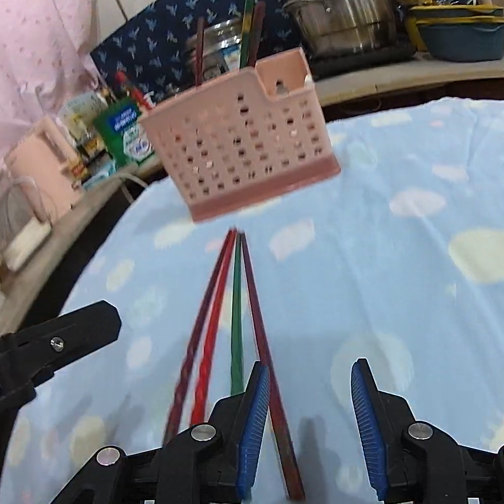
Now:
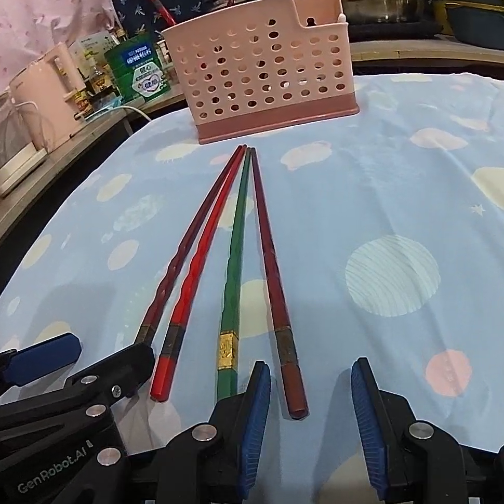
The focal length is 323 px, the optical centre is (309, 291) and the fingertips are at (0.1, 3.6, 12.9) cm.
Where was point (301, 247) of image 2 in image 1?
[292, 348]
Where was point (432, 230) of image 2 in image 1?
[408, 322]
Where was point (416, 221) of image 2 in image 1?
[396, 314]
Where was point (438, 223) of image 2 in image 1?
[414, 313]
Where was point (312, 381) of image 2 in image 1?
[307, 477]
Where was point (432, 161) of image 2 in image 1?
[411, 234]
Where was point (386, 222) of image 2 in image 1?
[368, 321]
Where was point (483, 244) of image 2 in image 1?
[456, 330]
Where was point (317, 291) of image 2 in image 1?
[310, 398]
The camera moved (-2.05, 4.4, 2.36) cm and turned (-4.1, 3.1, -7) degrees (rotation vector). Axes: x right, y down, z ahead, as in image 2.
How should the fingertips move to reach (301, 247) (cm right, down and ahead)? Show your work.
In image 1: (292, 348)
Lens distortion: small
Without the rotation = (292, 348) rotated by (4.1, -3.1, 7) degrees = (269, 321)
Shift in y = 321 - 247 = 74 px
Pixels from centre = 321 - 291 = 30 px
Depth = (focal length * move down - pixels from centre * move ahead) / shift = (323 * 4.4 - 30 * 2.36) / 74 = (1421.2 - 70.8) / 74 = 1350.4 / 74 = 18.2 cm
Right of the camera = (x - centre x) * depth / focal length = (301 - 309) * 18.2 / 323 = -0.5 cm
Down from the camera = (y - centre y) * depth / focal length = (247 - 291) * 18.2 / 323 = -2.5 cm
From the fingertips = (right, down, depth) - fingertips = (-0.5, -2.5, 18.2) - (0.1, 3.6, 12.9) = (-0.6, -6.1, 5.3) cm
Between the fingers? no
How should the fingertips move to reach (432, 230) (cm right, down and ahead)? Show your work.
In image 1: (408, 322)
Lens distortion: small
Without the rotation = (408, 322) rotated by (4.1, -3.1, 7) degrees = (386, 309)
Shift in y = 309 - 230 = 79 px
Pixels from centre = 309 - 291 = 18 px
Depth = (focal length * move down - pixels from centre * move ahead) / shift = (323 * 4.4 - 18 * 2.36) / 79 = (1421.2 - 42.48) / 79 = 1378.72 / 79 = 17.5 cm
Right of the camera ~ 7.1 cm
Down from the camera ~ -3.5 cm
From the fingertips = (right, down, depth) - fingertips = (7.1, -3.5, 17.5) - (0.1, 3.6, 12.9) = (7.0, -7.1, 4.6) cm
Between the fingers? no
